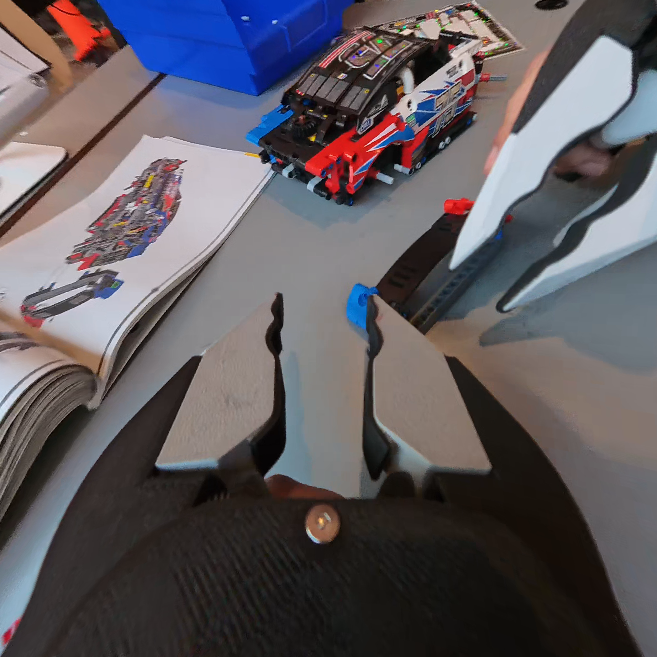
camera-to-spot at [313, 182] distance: 24 cm
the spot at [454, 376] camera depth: 9 cm
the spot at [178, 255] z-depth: 24 cm
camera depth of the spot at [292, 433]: 17 cm
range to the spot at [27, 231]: 30 cm
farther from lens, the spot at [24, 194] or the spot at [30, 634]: the spot at [24, 194]
